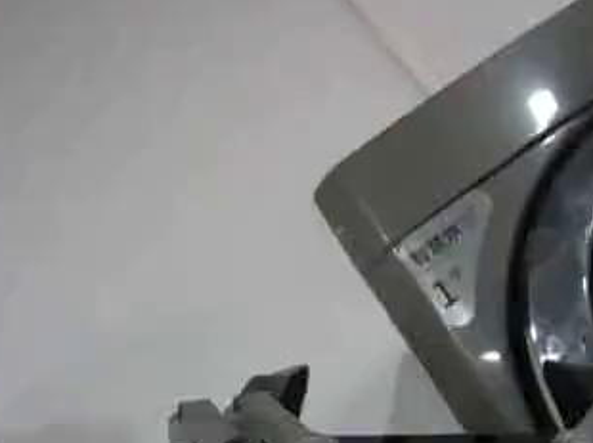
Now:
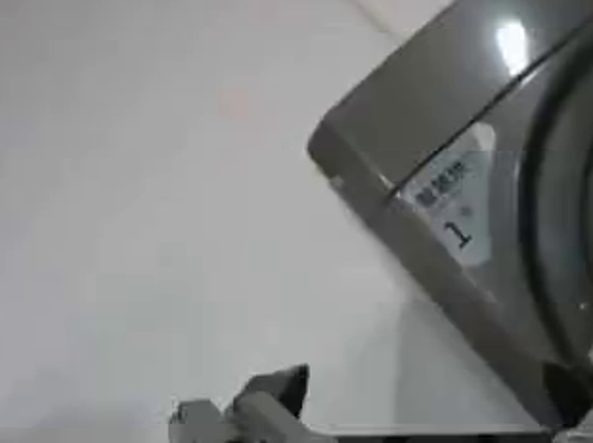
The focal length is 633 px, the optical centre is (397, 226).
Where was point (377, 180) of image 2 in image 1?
[376, 234]
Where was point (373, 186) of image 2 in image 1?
[372, 239]
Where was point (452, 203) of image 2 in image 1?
[443, 264]
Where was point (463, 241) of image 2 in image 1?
[450, 302]
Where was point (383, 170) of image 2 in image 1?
[383, 225]
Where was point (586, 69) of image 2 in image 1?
[579, 150]
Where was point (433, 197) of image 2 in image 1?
[426, 257]
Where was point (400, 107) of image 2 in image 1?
[406, 167]
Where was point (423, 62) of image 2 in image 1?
[433, 125]
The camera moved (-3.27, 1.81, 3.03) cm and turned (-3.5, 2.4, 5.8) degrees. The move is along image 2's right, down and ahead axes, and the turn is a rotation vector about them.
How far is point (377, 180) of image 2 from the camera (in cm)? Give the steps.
Match in image 1: (376, 234)
Lens distortion: small
Corrected for the turn = (376, 234) rotated by (3.5, -2.4, -5.8) degrees = (348, 199)
Shift in x = 348 - 377 = -29 px
Pixels from centre = 348 - 397 = -49 px
Depth = (focal length * move right - pixels from centre * move ahead) / shift = (633 * (-3.27) - (-49) * 3.03) / (-29) = (-2069.91 - (-148.47)) / (-29) = -1921.44 / (-29) = 66.3 cm
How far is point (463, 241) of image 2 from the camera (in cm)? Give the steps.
Match in image 1: (450, 302)
Lens distortion: small
Corrected for the turn = (450, 302) rotated by (3.5, -2.4, -5.8) degrees = (429, 259)
Shift in x = 429 - 463 = -34 px
Pixels from centre = 429 - 397 = 32 px
Depth = (focal length * move right - pixels from centre * move ahead) / shift = (633 * (-3.27) - 32 * 3.03) / (-34) = (-2069.91 - 96.96) / (-34) = -2166.87 / (-34) = 63.7 cm
